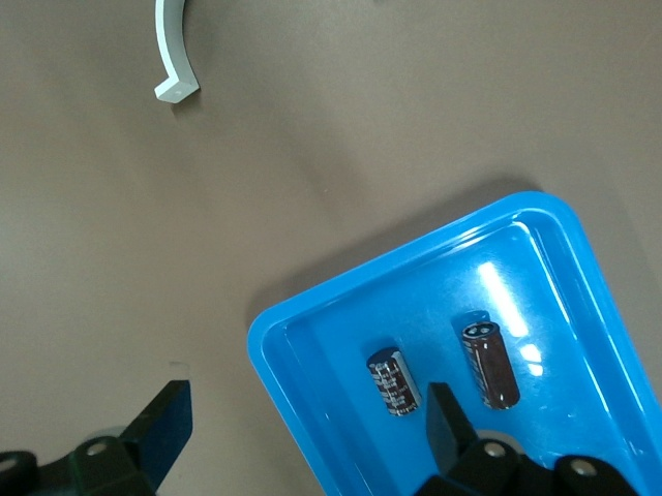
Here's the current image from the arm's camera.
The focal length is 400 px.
Say the depth of the capacitors at pixel (393, 382).
A) 55.5 centimetres B) 100.3 centimetres C) 30.7 centimetres D) 17.0 centimetres

C

Identify whichever of pixel (22, 243) and pixel (401, 194) lies farther from the camera.
A) pixel (401, 194) B) pixel (22, 243)

B

How far does pixel (615, 229) lie from the point of view of this shot?
A) 47.0 centimetres B) 29.6 centimetres C) 118.8 centimetres D) 74.8 centimetres

B

Pixel (642, 324) — depth?
A) 74.2 centimetres B) 30.6 centimetres C) 115.5 centimetres D) 47.7 centimetres

B

